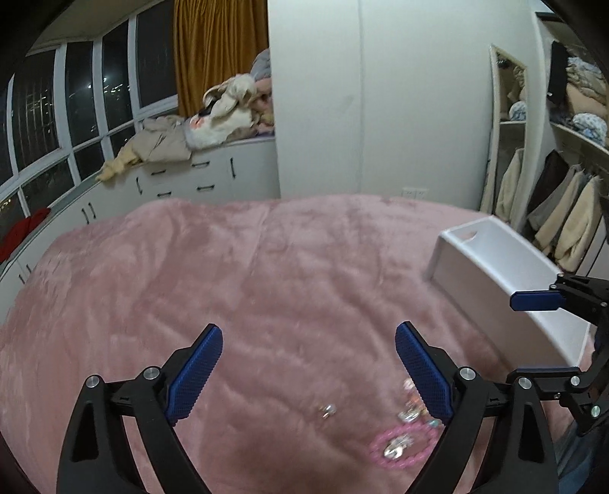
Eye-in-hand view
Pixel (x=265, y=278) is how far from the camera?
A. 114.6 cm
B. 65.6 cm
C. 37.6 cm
C
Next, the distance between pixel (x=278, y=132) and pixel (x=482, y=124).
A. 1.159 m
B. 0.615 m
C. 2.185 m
A
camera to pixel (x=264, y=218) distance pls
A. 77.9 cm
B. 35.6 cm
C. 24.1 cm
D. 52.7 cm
D
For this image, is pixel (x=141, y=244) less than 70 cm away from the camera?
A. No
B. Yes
B
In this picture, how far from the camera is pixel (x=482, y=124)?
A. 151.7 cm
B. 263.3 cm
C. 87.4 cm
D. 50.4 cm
C
